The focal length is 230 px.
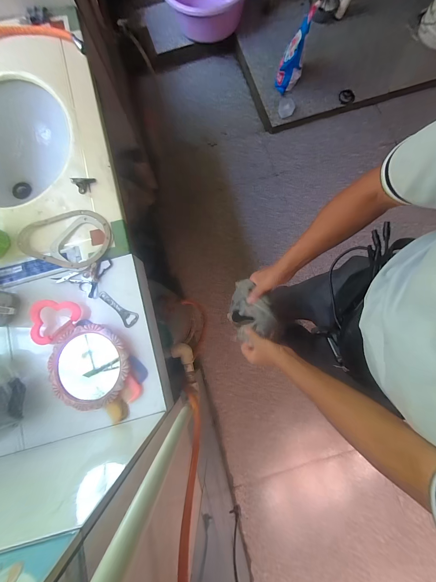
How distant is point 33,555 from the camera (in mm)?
175

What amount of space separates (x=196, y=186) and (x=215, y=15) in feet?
3.94

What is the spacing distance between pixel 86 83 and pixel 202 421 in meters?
1.40

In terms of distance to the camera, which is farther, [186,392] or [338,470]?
[338,470]

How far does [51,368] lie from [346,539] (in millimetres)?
1523

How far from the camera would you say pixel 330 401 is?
1.293ft

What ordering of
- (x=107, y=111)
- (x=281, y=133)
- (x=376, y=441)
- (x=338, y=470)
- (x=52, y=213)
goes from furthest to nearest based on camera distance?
(x=281, y=133)
(x=338, y=470)
(x=107, y=111)
(x=52, y=213)
(x=376, y=441)

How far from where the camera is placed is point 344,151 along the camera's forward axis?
153.6 cm

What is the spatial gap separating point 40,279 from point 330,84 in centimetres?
207.4

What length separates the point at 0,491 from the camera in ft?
1.19

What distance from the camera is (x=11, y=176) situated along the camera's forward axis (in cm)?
76.9

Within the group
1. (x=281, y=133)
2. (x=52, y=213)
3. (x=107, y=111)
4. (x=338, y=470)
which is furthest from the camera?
(x=281, y=133)

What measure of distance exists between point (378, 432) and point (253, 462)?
1.07m

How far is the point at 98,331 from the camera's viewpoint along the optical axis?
48.8 cm

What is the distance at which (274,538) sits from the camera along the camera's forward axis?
1.11 m

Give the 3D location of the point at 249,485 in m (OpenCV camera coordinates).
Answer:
(0.155, 0.970, 1.146)

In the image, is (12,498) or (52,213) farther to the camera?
(52,213)

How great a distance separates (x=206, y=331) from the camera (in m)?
1.28

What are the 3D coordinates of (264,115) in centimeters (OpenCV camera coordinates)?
(32.1, -120.3, 157.5)

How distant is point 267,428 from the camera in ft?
3.92

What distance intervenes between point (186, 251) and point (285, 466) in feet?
4.20

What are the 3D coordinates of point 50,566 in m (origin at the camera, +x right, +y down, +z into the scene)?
(-0.119, 0.196, 0.163)

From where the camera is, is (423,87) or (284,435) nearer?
(284,435)
